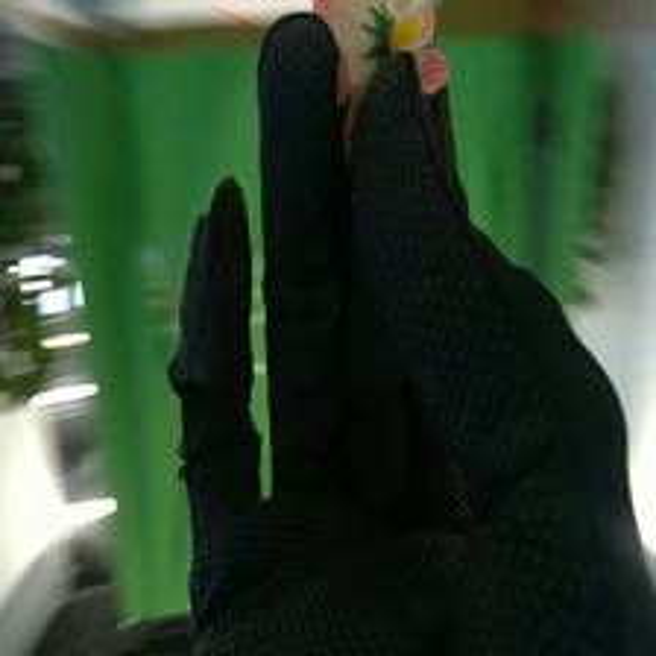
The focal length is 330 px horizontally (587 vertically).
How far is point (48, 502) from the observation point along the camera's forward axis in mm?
2688

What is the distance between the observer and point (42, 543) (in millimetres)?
2597

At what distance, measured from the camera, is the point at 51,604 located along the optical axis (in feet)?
8.62

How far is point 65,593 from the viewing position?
2.78 meters

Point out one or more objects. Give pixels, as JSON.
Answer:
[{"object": "pink flower", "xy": [411, 30]}]

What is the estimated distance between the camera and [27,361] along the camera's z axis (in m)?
2.15
